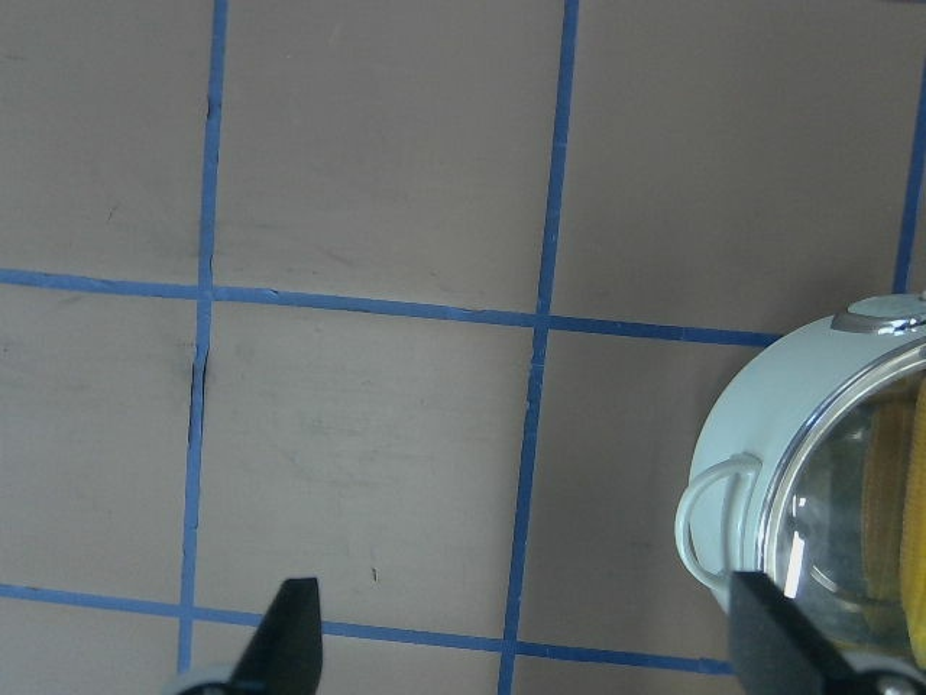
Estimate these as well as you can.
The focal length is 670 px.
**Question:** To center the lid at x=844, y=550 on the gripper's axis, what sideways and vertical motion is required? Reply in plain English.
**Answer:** Move 23.2 centimetres to the right and 10.1 centimetres down.

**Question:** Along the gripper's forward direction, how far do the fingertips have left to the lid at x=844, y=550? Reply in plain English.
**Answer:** 26.2 centimetres ahead.

